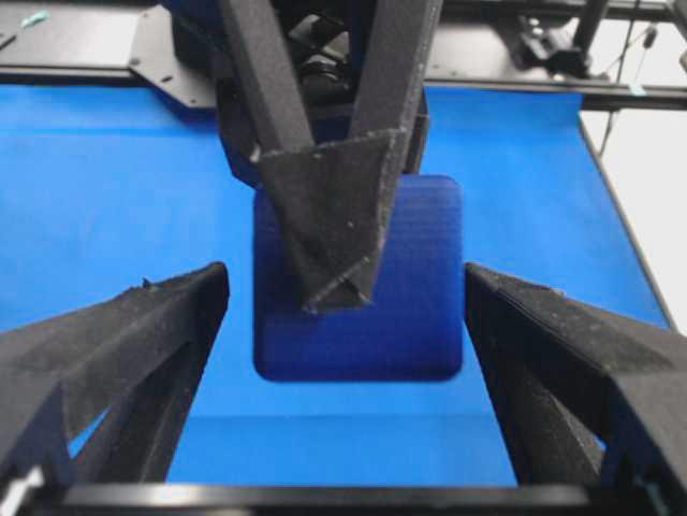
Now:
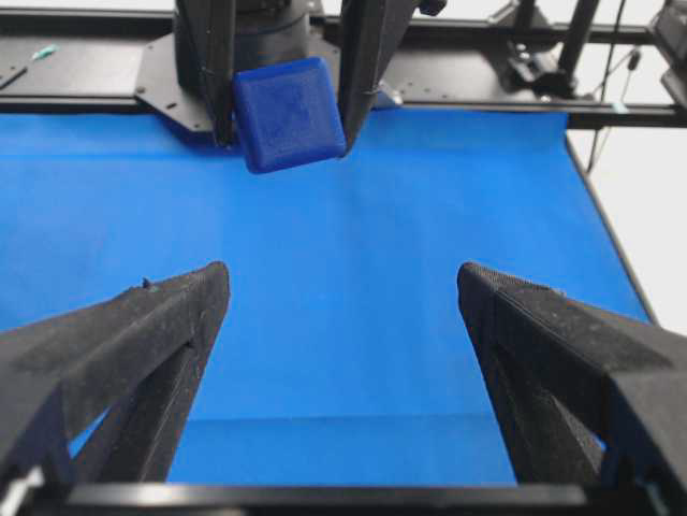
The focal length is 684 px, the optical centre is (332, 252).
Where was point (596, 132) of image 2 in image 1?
[610, 114]
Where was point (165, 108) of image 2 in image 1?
[161, 81]
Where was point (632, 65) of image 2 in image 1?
[648, 43]
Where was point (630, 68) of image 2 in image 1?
[646, 46]
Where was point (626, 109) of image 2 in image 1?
[643, 90]
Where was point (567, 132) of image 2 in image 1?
[581, 114]
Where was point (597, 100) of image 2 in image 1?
[612, 80]
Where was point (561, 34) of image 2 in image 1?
[578, 9]
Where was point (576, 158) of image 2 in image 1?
[590, 141]
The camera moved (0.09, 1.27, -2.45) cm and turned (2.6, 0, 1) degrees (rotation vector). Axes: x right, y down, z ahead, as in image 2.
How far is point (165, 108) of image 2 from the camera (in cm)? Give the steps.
Same point in image 1: (161, 81)
Lens distortion: small
Without the rotation = (161, 81) rotated by (-2.6, 0, -1) degrees = (160, 117)
Shift in y = 117 - 108 = 9 px, too small to triangulate
Depth by eye: about 61.6 cm
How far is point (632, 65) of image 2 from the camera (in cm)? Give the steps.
Same point in image 1: (648, 43)
Lens distortion: small
Without the rotation = (648, 43) rotated by (-2.6, 0, -1) degrees = (641, 71)
Shift in x = 641 - 632 = 9 px, too small to triangulate
Depth by eye: about 75.7 cm
